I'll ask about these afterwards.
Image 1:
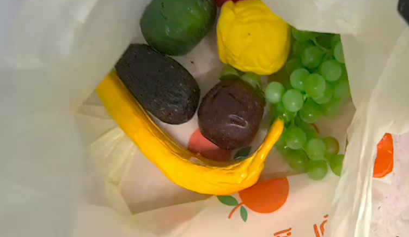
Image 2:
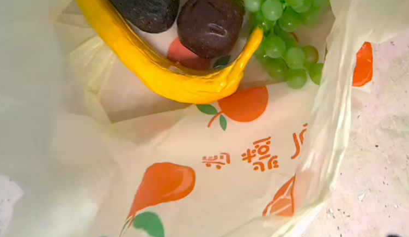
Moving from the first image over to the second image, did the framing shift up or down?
down
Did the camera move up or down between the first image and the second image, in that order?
down
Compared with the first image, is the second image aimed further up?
no
